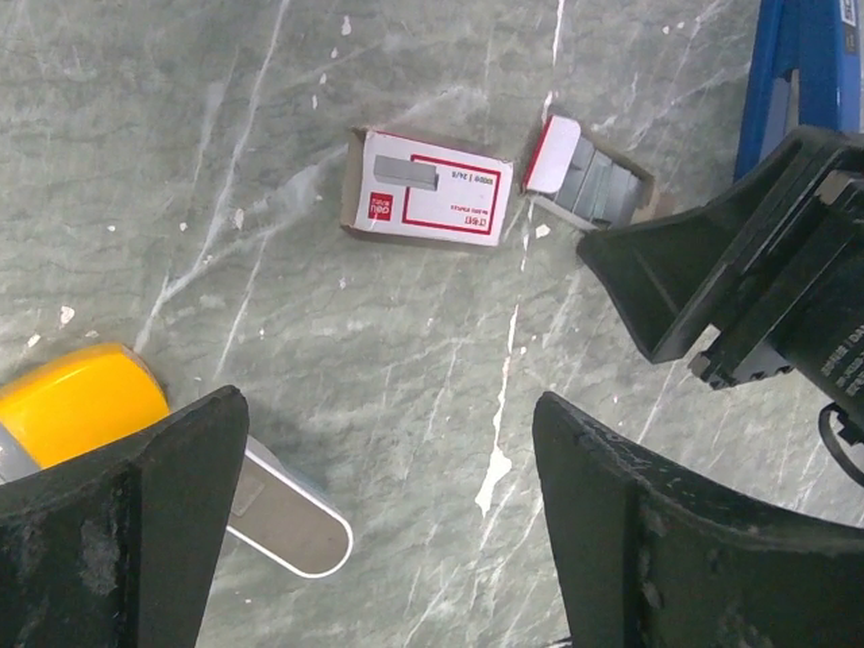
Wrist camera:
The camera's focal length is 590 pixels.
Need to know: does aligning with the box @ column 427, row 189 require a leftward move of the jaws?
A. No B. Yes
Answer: A
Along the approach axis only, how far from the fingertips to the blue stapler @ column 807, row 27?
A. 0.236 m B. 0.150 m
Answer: A
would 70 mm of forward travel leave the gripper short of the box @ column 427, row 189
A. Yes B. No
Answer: A
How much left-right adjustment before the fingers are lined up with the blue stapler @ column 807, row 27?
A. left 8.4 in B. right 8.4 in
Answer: B
